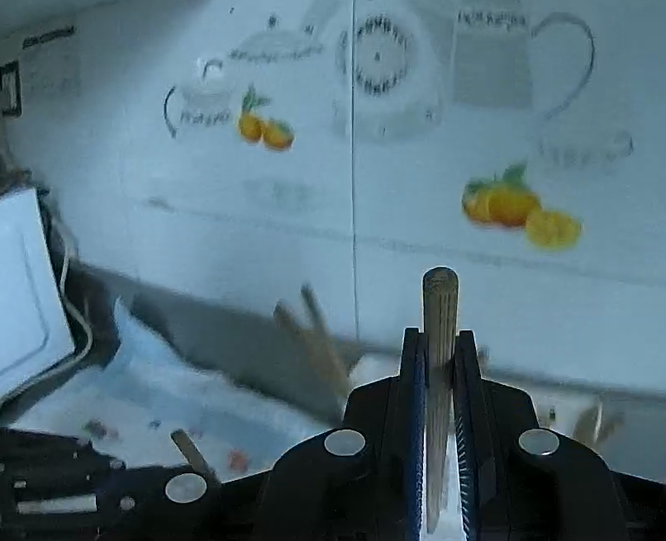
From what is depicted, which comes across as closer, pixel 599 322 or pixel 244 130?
pixel 599 322

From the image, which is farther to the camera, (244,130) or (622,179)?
(244,130)

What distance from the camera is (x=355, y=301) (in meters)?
0.494

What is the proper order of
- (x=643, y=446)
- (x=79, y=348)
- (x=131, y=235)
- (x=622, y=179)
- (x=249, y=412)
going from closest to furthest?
(x=622, y=179), (x=643, y=446), (x=249, y=412), (x=131, y=235), (x=79, y=348)

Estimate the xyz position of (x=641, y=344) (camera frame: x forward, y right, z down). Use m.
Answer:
(0.373, 0.258, 0.070)

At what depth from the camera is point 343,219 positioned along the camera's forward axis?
1.526 ft

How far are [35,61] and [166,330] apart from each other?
0.445 metres

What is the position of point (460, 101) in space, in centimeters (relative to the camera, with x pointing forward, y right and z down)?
(37.1, 9.7, -13.2)

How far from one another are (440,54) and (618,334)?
278mm

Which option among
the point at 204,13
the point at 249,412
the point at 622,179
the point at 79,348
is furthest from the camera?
the point at 79,348

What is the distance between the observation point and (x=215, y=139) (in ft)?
1.647

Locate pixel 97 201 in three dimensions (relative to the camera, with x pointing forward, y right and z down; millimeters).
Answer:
(646, -330, -85)

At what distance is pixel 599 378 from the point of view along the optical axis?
40.3 centimetres

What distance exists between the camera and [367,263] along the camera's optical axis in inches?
18.52

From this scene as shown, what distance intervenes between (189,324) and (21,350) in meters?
0.260

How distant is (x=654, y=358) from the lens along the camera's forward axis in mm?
372

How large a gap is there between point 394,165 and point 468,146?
6.7cm

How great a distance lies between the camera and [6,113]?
713mm

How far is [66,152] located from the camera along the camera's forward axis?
64.8cm

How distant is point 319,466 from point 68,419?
0.604m

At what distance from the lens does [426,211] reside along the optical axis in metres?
0.422

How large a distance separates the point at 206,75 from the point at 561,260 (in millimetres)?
379

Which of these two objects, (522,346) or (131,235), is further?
(131,235)
